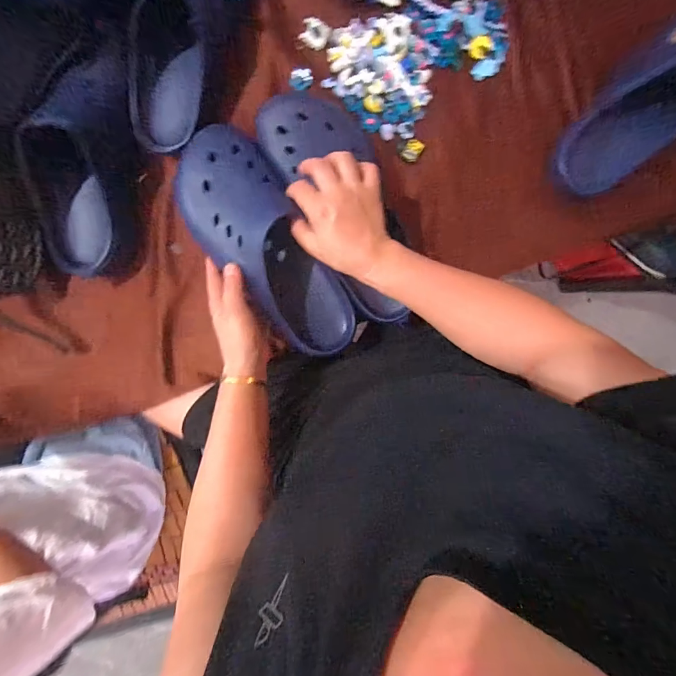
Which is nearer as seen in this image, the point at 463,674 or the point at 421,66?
the point at 463,674

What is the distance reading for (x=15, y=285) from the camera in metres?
0.52

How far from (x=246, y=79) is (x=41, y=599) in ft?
2.10

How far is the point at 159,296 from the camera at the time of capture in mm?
534

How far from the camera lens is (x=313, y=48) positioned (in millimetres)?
474

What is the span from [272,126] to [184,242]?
0.665ft

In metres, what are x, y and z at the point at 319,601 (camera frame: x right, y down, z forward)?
(-0.013, 0.208, 0.321)

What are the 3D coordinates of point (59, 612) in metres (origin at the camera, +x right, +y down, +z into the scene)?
(-0.304, 0.299, 0.471)

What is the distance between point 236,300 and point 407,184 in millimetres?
264

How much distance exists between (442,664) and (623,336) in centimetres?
147.8

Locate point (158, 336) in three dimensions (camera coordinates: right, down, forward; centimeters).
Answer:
(-23.9, -0.6, 54.2)

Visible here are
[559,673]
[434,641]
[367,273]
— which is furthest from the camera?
[367,273]

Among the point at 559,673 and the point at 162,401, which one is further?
the point at 162,401

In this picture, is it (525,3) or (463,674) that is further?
(525,3)

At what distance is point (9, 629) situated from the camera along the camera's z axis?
42.7 cm

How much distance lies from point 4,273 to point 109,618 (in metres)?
0.69

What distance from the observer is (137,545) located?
0.69 m

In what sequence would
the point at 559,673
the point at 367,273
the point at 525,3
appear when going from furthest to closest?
the point at 525,3, the point at 367,273, the point at 559,673

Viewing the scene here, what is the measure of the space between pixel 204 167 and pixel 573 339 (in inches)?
16.91

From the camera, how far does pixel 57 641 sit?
0.47 meters

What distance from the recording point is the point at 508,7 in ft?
1.44

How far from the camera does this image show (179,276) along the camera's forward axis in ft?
1.79

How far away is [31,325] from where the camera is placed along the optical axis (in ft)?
1.78
